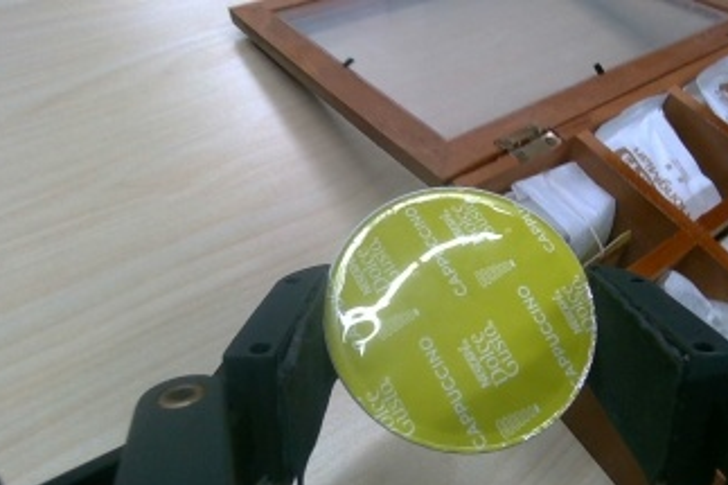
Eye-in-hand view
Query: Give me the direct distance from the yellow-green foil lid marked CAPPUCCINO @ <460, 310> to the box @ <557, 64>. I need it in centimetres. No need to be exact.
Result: 28
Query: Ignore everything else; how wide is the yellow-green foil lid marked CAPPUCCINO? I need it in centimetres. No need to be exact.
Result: 5
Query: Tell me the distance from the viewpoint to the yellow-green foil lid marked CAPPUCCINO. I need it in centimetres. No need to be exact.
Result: 9
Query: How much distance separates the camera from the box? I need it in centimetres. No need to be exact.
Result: 31
